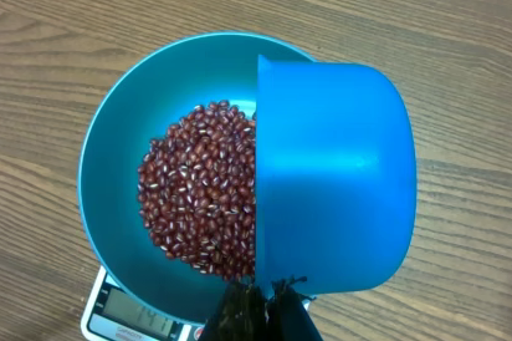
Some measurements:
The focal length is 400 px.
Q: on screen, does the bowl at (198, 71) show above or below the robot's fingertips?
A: above
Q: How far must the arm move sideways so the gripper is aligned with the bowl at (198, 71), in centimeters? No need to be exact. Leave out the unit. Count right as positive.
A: -5
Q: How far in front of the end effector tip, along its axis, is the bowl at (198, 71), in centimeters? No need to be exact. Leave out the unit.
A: 20
